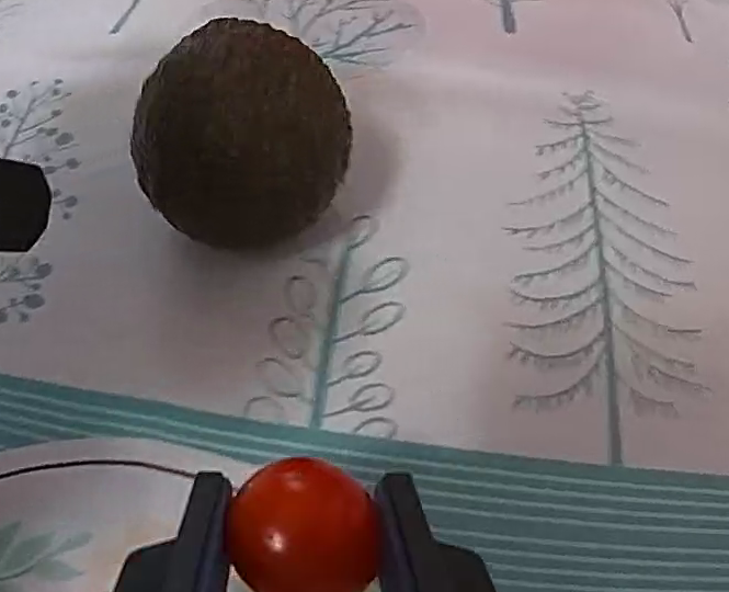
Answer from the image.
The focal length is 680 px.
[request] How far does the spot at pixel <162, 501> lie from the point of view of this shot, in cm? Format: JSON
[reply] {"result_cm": 15.7}
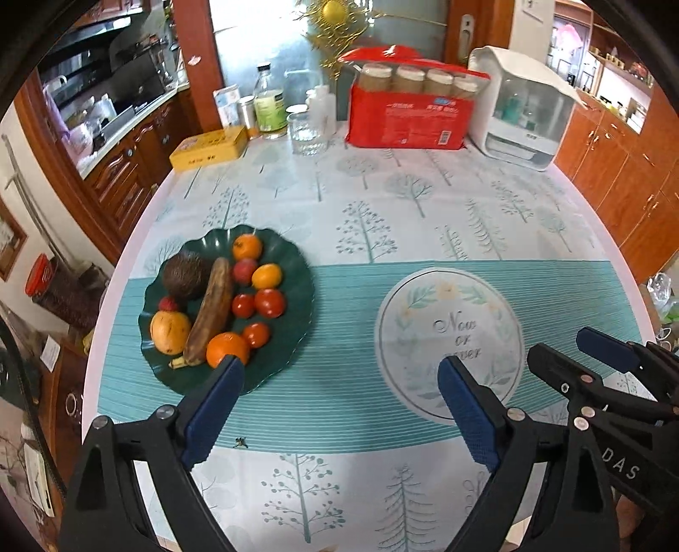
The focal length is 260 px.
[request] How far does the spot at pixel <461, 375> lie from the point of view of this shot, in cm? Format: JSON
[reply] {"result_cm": 9.3}
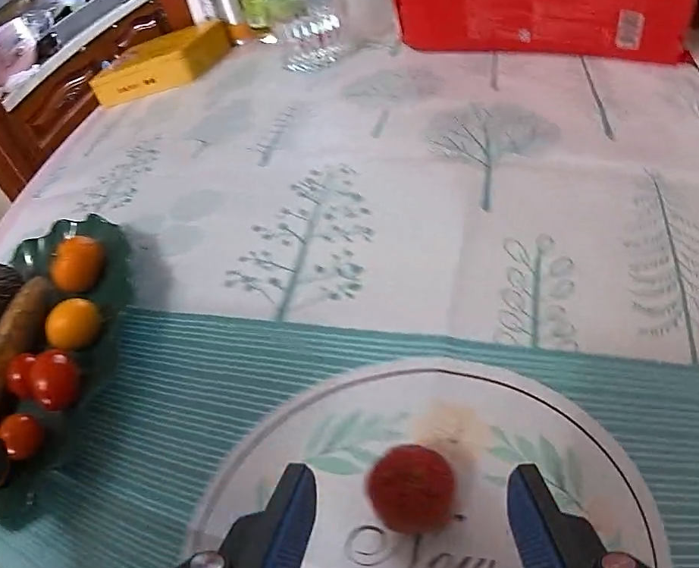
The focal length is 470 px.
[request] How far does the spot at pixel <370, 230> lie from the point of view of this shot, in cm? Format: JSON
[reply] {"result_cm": 26.6}
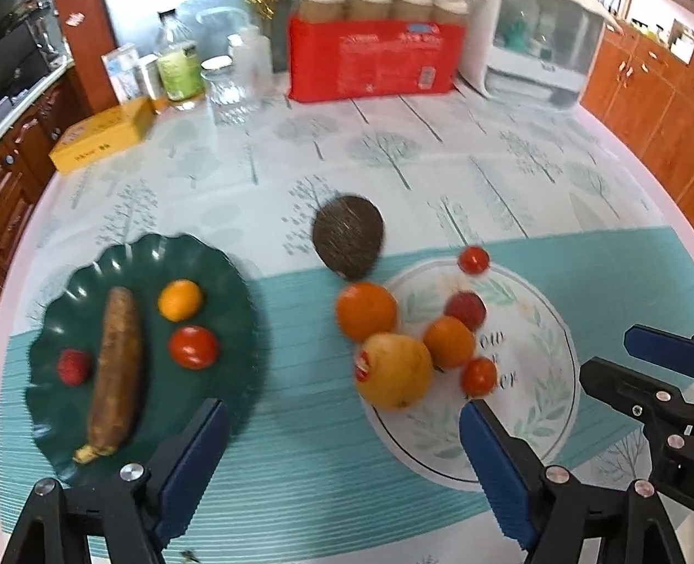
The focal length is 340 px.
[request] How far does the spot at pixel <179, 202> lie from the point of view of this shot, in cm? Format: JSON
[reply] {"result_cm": 35.2}
